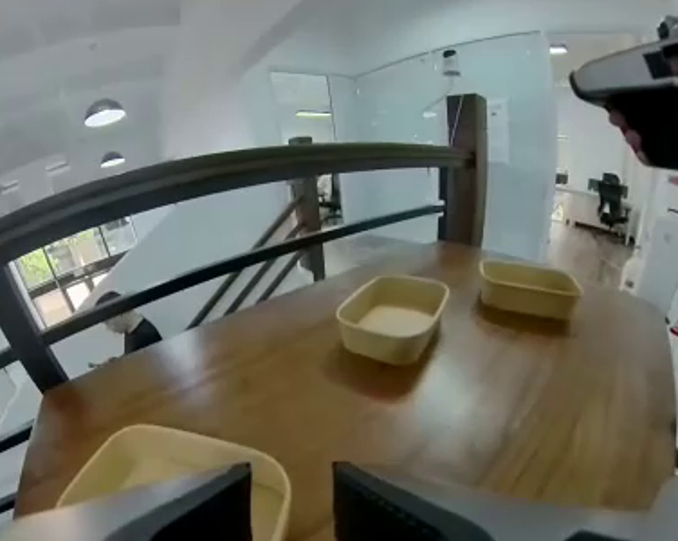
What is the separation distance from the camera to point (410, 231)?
4.116m

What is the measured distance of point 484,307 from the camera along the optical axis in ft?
1.425

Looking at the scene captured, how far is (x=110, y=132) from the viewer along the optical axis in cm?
365.6

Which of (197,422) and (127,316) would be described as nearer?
(197,422)

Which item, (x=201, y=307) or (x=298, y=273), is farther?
(x=298, y=273)

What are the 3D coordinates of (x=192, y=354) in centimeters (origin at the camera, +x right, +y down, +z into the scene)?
(-22.0, 12.1, 35.4)

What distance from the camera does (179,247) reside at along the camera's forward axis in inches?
75.70

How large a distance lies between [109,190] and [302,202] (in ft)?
7.132

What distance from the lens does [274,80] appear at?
3.663 metres

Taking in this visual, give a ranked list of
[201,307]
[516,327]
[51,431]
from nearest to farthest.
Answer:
[51,431], [516,327], [201,307]

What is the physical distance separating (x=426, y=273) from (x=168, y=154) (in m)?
5.348

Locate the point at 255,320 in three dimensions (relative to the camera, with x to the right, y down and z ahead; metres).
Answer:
(-0.142, 0.082, 0.441)

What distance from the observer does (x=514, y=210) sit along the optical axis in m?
3.036

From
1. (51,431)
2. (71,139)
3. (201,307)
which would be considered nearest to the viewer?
(51,431)

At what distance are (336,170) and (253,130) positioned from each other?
9.972 ft

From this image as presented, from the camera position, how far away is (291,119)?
13.474 feet

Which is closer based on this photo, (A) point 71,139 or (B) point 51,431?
(B) point 51,431

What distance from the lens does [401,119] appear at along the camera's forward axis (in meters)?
3.814

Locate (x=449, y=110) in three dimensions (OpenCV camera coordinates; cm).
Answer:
(54.4, -78.2, 126.4)

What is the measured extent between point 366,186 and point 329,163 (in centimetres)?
363.1

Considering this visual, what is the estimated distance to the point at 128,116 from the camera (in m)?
3.773

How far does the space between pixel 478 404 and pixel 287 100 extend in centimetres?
470.8

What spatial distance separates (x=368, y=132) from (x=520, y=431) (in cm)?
468.8
